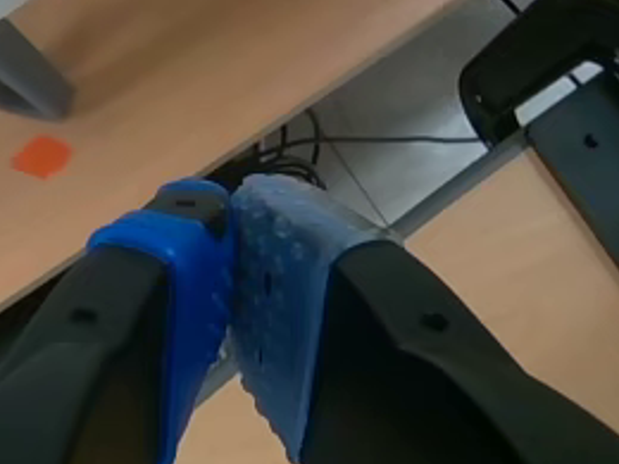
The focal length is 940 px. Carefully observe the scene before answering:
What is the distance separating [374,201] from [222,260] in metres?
1.002

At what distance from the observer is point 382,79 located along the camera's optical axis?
3.697 feet

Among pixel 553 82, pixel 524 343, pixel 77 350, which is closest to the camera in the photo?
pixel 77 350

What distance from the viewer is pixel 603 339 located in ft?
1.423

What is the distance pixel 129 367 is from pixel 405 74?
3.487ft

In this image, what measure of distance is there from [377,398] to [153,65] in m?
0.368

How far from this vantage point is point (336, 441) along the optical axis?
107 mm

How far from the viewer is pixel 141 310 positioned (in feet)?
0.312

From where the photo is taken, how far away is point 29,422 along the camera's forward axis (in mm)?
75

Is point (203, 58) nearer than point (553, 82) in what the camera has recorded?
Yes

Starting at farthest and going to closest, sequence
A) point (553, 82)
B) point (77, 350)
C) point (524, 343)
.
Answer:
point (553, 82)
point (524, 343)
point (77, 350)

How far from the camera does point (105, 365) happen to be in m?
0.084

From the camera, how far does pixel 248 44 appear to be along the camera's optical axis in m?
0.446

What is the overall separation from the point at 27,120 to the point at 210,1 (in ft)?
0.347

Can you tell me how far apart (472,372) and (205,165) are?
0.366 metres

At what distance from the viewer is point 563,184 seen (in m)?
0.432

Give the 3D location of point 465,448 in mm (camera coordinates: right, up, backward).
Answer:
(13, -18, -83)

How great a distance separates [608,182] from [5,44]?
262 mm

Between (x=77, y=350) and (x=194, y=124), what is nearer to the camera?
(x=77, y=350)

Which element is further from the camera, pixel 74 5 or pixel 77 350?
pixel 74 5

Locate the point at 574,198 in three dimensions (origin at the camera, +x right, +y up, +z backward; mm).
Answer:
(113, 15, -431)

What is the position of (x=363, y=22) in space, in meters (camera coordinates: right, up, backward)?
(0.024, 0.099, -0.450)

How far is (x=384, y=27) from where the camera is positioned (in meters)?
0.451
